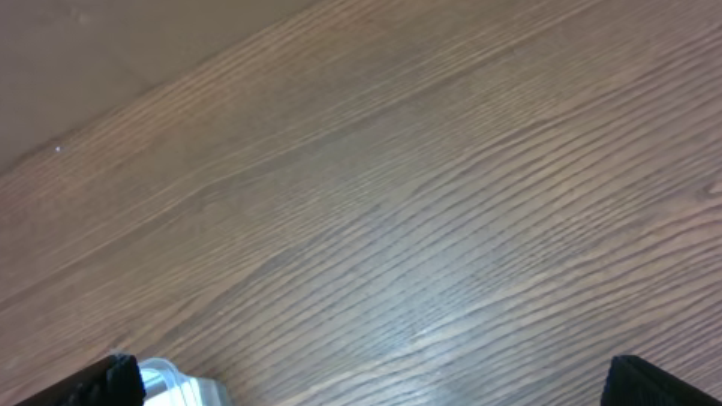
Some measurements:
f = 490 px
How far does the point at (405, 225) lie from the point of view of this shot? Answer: About 0.432 metres.
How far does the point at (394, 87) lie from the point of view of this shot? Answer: About 0.483 metres.
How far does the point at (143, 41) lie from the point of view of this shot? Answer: About 0.494 metres.
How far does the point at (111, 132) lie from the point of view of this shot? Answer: About 0.538 metres.
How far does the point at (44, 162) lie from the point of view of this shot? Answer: About 0.545 metres.
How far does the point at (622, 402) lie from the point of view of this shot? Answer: About 0.087 metres.
